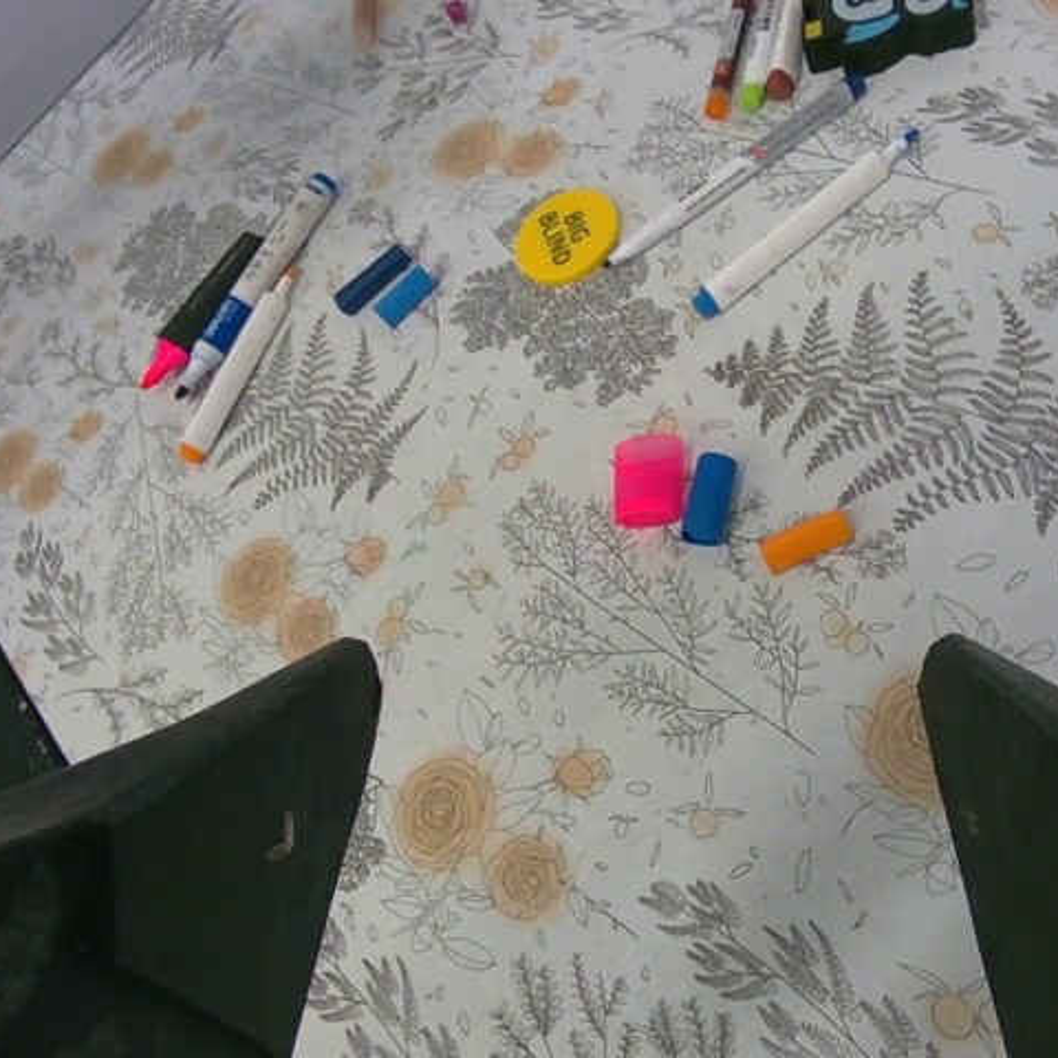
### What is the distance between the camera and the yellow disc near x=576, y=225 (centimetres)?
42.3 centimetres

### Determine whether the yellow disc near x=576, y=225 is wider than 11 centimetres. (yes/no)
no

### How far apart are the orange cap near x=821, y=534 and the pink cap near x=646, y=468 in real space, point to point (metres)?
0.069 metres

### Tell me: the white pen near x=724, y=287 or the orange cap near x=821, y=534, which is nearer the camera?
the orange cap

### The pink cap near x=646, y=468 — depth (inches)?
13.7 inches

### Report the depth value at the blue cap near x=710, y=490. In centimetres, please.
33.6 centimetres

